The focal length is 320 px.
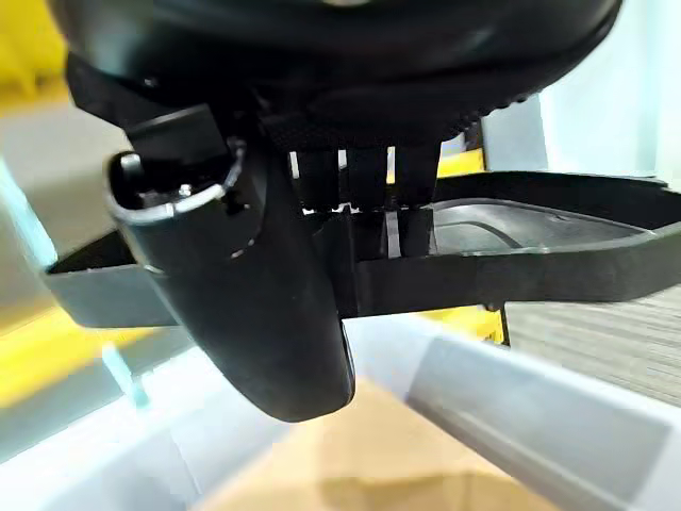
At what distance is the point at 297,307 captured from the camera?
63 mm

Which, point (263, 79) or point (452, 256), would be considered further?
point (452, 256)

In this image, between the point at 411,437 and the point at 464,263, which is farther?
the point at 411,437

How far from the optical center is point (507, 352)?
250mm

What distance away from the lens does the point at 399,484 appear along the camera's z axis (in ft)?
0.740

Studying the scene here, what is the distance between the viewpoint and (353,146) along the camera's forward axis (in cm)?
7.1

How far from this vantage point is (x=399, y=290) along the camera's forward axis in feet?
0.304

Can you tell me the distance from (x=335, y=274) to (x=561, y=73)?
0.191 ft

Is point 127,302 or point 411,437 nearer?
point 127,302

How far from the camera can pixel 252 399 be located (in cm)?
7.7

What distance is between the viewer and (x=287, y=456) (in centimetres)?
27.4

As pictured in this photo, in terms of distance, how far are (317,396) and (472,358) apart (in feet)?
0.746

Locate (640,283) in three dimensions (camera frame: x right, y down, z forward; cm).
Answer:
(8.5, 0.5, 9.1)

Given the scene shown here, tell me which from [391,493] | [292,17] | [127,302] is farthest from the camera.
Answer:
[391,493]

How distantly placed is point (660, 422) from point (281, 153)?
0.823ft

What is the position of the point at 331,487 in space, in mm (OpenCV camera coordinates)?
(-6, 165, 239)

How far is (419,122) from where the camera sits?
64 mm

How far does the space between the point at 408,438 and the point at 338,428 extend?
61 mm

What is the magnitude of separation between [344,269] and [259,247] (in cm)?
3.2

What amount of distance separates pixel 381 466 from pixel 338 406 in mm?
196

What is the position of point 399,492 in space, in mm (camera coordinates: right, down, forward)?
(41, 156, 221)

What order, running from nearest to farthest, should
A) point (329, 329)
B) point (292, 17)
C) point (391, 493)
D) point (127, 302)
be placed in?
point (292, 17), point (329, 329), point (127, 302), point (391, 493)

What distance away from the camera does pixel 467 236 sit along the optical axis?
139 mm
